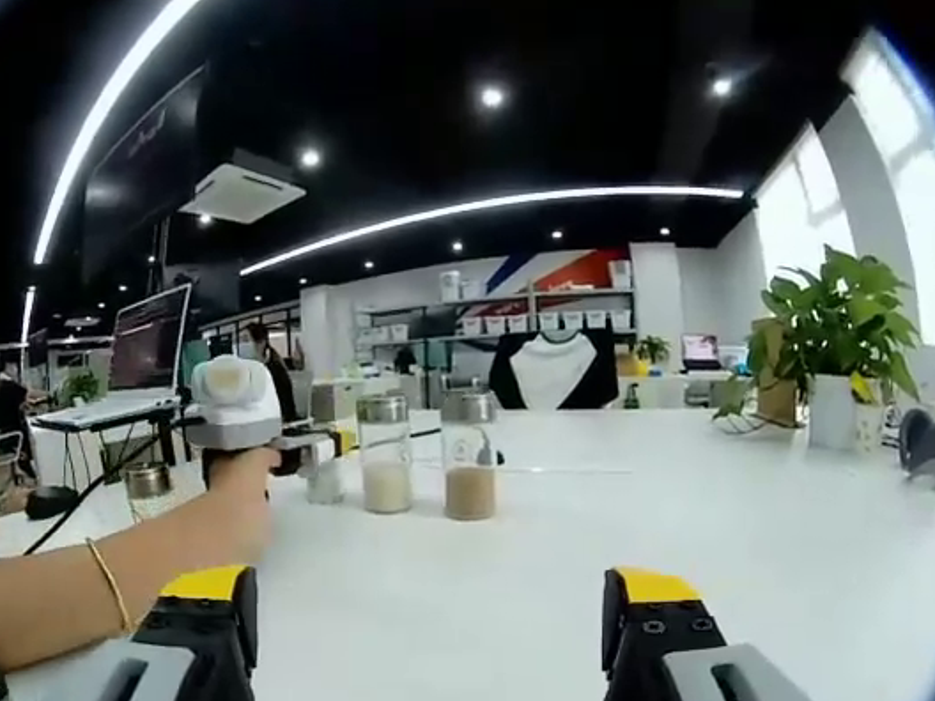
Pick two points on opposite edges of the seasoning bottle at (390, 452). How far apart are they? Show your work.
Physical span ≈ 5.2 cm
Edges: (360, 455), (409, 451)
Span in pixels = √((409 − 360)² + (455 − 451)²) = 49 px
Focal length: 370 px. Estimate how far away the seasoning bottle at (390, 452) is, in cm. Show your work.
Depth = focal length × physical span ÷ span in pixels = 370 × 5.2 ÷ 49 = 39.3 cm
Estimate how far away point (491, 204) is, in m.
3.522
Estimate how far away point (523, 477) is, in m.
0.484
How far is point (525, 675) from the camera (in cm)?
15.0
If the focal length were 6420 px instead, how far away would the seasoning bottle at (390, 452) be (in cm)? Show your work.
Depth = focal length × physical span ÷ span in pixels = 6420 × 5.2 ÷ 49 = 681.3 cm
